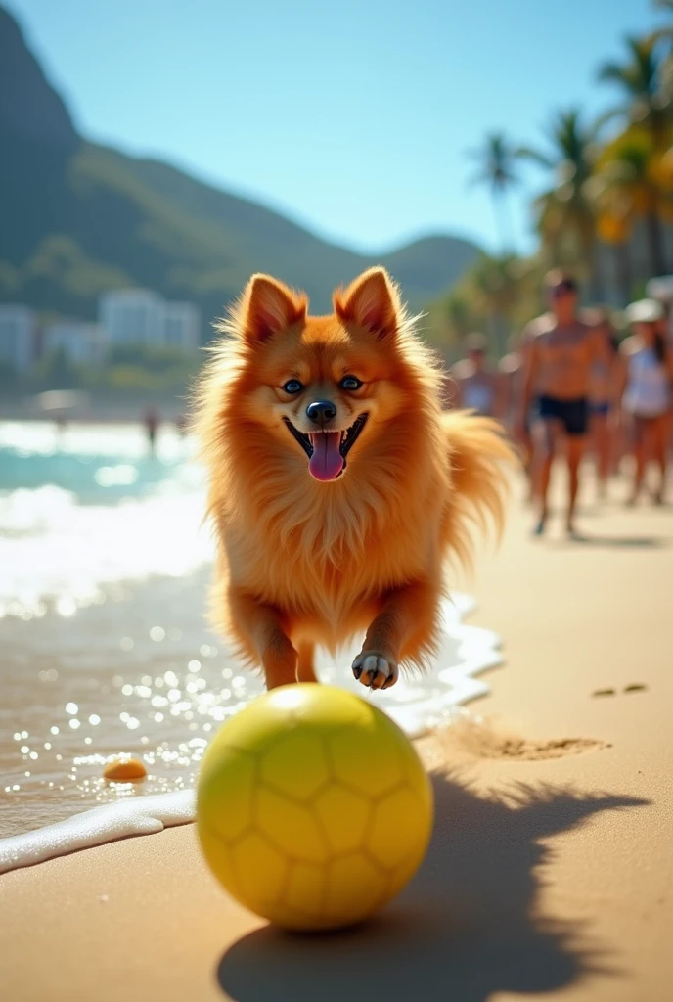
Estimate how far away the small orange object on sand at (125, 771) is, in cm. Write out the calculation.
Edge pixels: (102, 772), (146, 771)
Real size ≈ 15.8 cm
Size in pixels = √((146 − 102)² + (772 − 771)²) = 44 px
Focal length ≈ 1060 px
Distance = focal length × real size / size in pixels = 1060 × 15.8 / 44 = 380.6 cm
